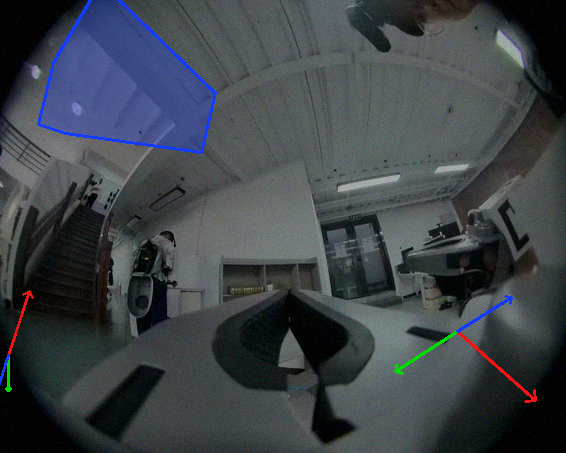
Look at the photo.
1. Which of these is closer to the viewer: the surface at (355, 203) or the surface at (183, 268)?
surface at (183, 268)
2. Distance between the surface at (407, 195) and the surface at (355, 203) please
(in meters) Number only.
1.86
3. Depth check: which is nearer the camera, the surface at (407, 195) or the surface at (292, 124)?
surface at (292, 124)
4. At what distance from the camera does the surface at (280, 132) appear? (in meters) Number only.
1.54
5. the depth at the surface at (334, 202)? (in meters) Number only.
2.95
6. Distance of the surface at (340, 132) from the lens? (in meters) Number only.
1.56
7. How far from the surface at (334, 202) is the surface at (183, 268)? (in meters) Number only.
3.34
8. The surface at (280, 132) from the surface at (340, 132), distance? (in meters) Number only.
0.82
